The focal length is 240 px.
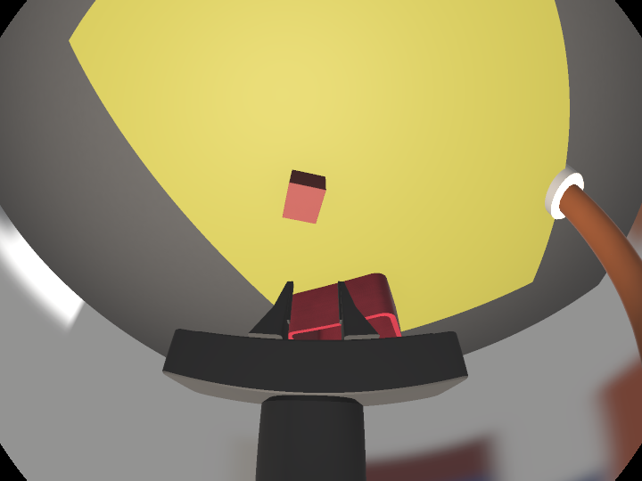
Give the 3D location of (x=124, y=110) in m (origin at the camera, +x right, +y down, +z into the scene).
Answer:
(-0.223, -0.147, 0.173)

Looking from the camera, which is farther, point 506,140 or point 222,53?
point 506,140

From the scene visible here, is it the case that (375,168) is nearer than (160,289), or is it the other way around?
(375,168)

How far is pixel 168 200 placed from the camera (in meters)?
1.305

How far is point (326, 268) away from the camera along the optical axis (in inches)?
13.47

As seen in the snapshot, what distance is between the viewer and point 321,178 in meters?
0.239

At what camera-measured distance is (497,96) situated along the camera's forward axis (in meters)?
0.169

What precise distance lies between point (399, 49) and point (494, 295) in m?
0.503

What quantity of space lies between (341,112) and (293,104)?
0.045 m

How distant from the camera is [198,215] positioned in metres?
0.275

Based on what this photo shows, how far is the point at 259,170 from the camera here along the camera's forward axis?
23.9cm

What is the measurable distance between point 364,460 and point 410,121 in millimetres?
258

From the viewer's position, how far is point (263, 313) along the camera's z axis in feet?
7.106

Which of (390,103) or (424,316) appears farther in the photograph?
(424,316)

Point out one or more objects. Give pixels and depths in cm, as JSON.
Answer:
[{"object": "block", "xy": [304, 196], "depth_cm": 22.7}, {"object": "bin", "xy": [325, 309], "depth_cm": 33.7}]

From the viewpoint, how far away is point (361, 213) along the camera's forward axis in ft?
0.908

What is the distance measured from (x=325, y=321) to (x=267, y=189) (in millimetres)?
197

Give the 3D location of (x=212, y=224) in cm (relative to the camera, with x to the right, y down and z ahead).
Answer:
(-14.1, -2.1, 28.6)
